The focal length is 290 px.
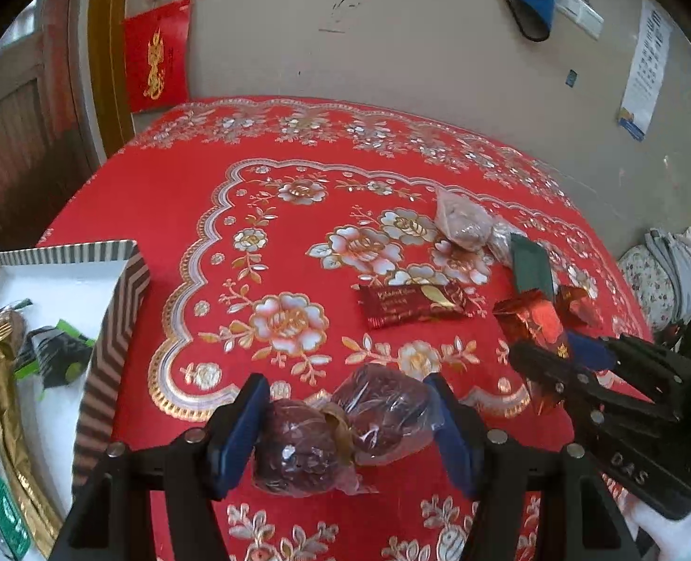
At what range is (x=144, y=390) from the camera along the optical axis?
130 mm

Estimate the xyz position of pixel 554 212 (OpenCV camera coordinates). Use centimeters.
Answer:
(35.5, -12.4, 38.7)

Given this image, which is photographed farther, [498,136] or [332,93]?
[498,136]

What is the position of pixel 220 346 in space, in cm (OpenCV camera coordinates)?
(-7.5, 3.9, 15.9)

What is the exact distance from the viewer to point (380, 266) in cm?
22.4

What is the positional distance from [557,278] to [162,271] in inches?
15.38

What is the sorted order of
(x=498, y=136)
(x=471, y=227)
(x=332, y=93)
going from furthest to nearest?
(x=498, y=136) → (x=332, y=93) → (x=471, y=227)

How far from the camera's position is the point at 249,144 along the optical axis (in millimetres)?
329

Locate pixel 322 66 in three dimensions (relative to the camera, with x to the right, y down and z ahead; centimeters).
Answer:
(-4.5, -43.1, 46.0)

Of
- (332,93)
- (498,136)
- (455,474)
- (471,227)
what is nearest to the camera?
(455,474)

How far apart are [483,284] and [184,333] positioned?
237 millimetres

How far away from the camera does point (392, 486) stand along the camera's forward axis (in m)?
0.124

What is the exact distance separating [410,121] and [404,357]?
0.491 metres

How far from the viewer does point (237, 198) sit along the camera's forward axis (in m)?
0.252

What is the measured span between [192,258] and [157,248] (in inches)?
1.49

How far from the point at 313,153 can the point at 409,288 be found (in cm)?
22.2

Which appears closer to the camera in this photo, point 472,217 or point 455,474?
point 455,474

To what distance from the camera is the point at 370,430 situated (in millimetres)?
86

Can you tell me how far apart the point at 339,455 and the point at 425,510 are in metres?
0.086

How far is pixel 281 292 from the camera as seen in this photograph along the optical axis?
19.2 cm

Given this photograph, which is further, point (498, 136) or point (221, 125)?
point (498, 136)

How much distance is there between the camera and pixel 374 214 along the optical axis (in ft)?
0.876

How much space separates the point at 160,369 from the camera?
0.141 metres
